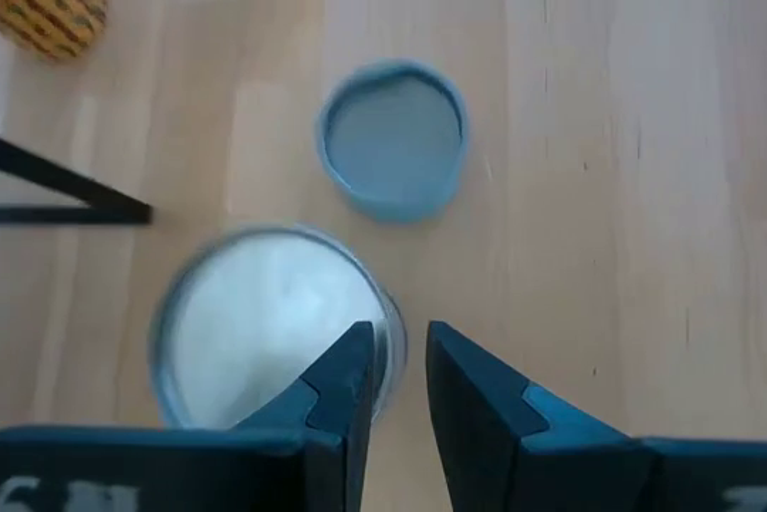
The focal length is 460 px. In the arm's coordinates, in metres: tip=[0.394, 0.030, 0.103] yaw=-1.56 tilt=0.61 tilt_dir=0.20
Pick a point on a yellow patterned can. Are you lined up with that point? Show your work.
Yellow patterned can: pixel (56, 27)
Spot straight below the gripper: (407, 358)
Error right in the picture ~ -0.181 m
Error up in the picture ~ 0.175 m
Picture right, in the arm's axes = (cos(yaw), sin(yaw)) = (cos(-1.56), sin(-1.56)) = (0.011, -1.000)
Picture up, in the arm's axes = (-sin(yaw), cos(yaw)) = (1.000, 0.011)
Move = error right * picture right + error up * picture up = -0.181 * (0.011, -1.000) + 0.175 * (1.000, 0.011) = (0.173, 0.183) m
Target = tip + move = (0.394, 0.030) + (0.173, 0.183) = (0.567, 0.213) m
Length of the move = sqrt(0.173**2 + 0.183**2) = 0.252 m
Lined up (within 0.02 m)? 0.252 >= 0.02, so no
